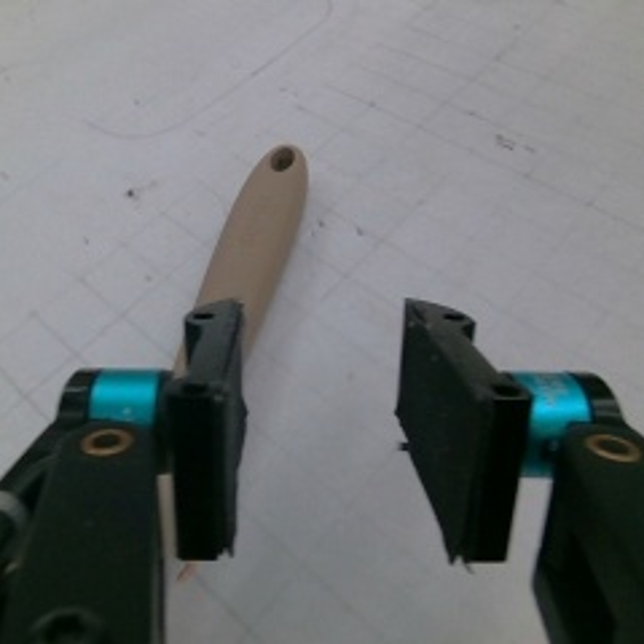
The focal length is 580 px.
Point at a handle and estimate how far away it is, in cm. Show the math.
Location: (258, 229)
Endpoints: (224, 230), (289, 256)
Size in pixels = sqrt((289 - 224)**2 + (256 - 230)**2) = 70 px
Real size ~ 2.3 cm
Distance from the camera = focal length * real size / size in pixels = 580 * 2.3 / 70 = 19.1 cm
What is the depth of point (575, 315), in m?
0.180
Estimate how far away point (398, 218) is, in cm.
20.7
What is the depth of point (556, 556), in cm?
7.2
